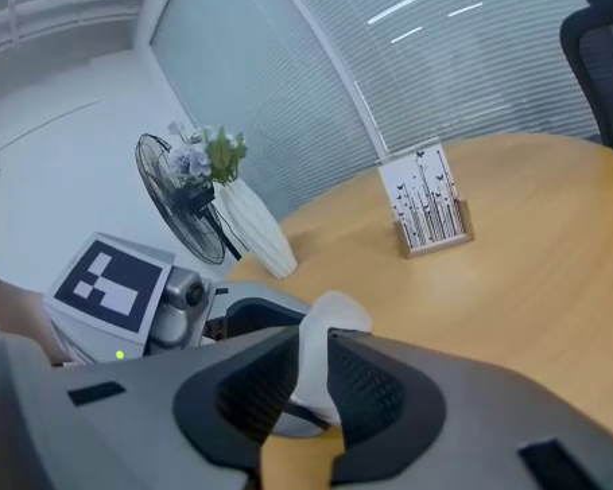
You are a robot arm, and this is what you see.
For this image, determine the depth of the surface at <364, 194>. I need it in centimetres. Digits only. 58.7
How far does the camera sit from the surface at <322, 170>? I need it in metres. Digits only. 0.989
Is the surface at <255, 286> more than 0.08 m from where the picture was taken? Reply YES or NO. YES.
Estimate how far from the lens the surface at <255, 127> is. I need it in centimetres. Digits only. 101.7
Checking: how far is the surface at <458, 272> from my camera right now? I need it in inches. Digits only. 8.1
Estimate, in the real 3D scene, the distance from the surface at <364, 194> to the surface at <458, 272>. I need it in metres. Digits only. 0.424
